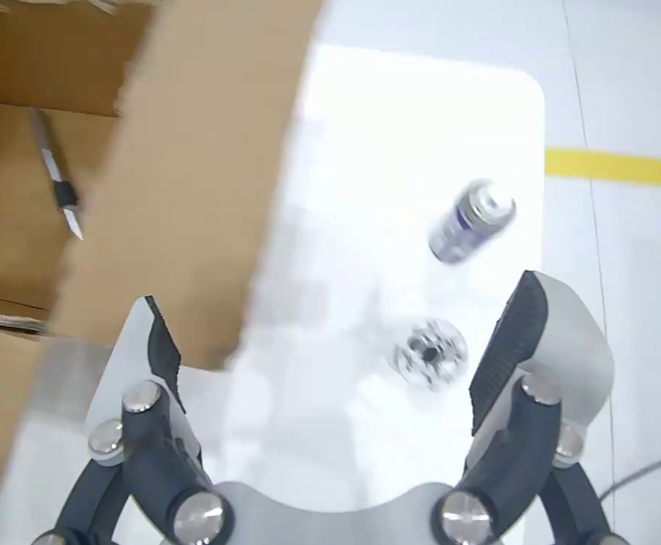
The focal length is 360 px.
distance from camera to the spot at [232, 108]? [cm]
19.3
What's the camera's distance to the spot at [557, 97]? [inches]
41.5
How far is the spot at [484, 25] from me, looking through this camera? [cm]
112.4
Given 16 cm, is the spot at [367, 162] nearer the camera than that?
nope
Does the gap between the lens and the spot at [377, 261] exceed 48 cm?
nope
